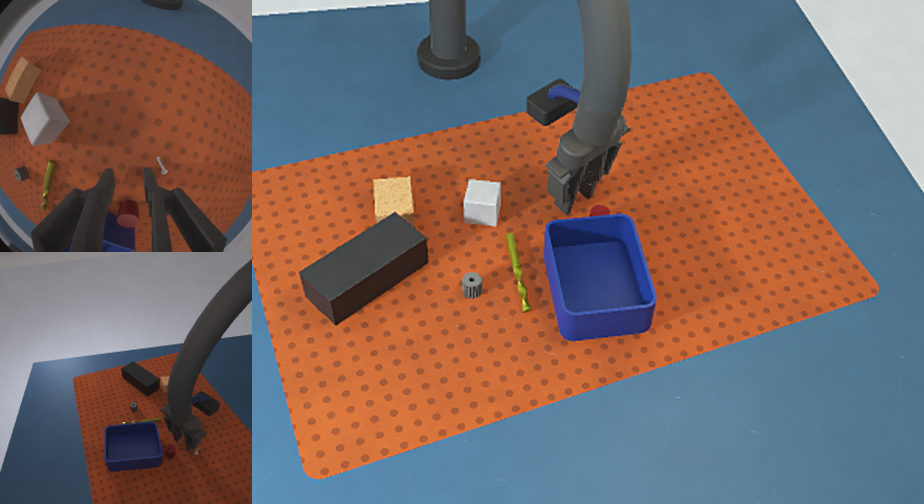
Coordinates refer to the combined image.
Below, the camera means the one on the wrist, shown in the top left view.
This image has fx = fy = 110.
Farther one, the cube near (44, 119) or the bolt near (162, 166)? The bolt.
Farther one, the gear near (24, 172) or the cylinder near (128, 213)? The gear.
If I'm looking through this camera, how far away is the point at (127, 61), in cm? 11.9 cm.
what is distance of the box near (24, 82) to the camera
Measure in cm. 11.1 cm.
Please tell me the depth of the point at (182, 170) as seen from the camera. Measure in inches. 4.4 in.
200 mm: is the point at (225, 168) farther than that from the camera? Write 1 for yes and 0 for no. 0
